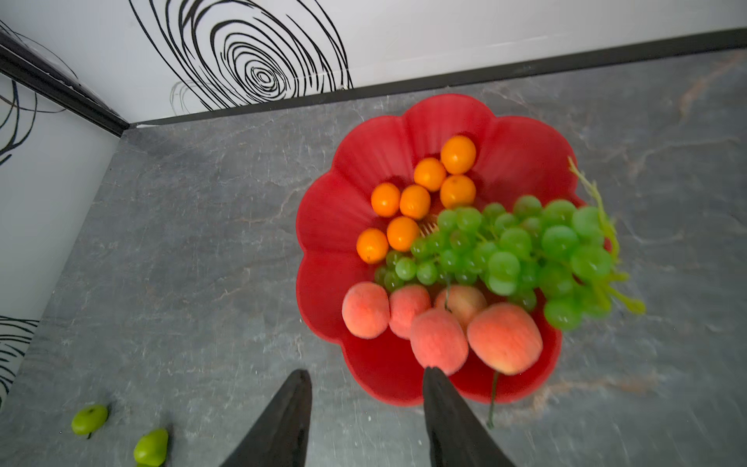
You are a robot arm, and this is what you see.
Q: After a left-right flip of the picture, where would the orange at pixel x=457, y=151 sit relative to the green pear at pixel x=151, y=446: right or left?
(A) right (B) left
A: B
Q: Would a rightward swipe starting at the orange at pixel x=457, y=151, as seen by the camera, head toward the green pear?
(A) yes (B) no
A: B
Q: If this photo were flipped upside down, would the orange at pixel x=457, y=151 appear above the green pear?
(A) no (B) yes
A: A
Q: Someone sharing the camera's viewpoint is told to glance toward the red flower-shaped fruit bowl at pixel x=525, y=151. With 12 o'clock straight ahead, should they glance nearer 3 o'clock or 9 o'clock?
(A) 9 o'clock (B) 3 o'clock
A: B
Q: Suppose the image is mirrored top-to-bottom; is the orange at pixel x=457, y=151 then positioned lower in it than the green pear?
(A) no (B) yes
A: B
